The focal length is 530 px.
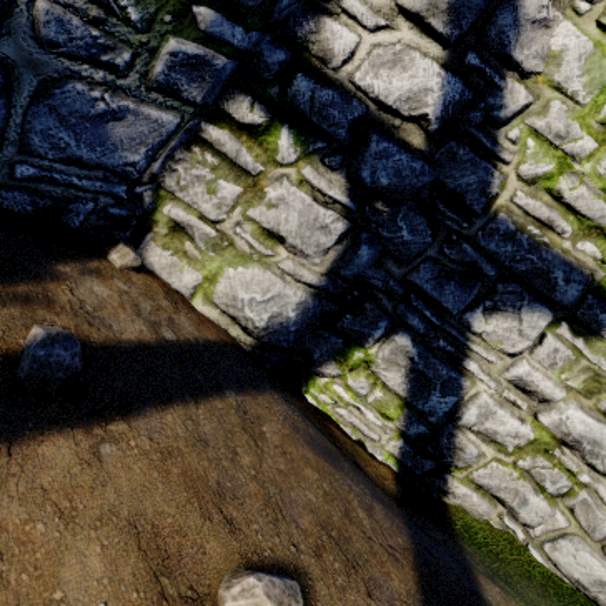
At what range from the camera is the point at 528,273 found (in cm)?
394

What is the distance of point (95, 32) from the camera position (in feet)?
7.75

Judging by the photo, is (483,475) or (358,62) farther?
(483,475)

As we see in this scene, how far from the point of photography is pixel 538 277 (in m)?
3.95

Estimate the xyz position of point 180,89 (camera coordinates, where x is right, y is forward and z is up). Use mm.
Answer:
(-719, 2916, 1258)

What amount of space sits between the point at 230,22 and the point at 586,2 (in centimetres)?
218

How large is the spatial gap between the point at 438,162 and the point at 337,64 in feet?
3.16

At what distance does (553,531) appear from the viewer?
4.87 metres

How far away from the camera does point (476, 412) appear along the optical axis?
441 cm

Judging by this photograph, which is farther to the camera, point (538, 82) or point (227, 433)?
point (538, 82)

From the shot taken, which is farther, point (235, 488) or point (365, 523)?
point (365, 523)

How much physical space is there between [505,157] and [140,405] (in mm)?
2737

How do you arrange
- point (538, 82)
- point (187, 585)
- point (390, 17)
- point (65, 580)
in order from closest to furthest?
point (65, 580) → point (187, 585) → point (390, 17) → point (538, 82)

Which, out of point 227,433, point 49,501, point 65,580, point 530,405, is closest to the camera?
point 65,580

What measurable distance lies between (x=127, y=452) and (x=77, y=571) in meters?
0.56

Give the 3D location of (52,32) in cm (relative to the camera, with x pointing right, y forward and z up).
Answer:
(-120, 225, 130)

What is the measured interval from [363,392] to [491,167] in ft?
6.36

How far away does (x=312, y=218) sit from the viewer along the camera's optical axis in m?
3.67

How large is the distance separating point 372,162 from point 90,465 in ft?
8.05

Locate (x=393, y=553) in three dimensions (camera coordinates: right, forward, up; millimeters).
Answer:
(456, 3296, -1350)

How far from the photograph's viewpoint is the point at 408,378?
4373 millimetres

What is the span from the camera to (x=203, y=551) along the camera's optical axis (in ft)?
7.50

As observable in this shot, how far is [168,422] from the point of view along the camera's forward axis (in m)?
2.67
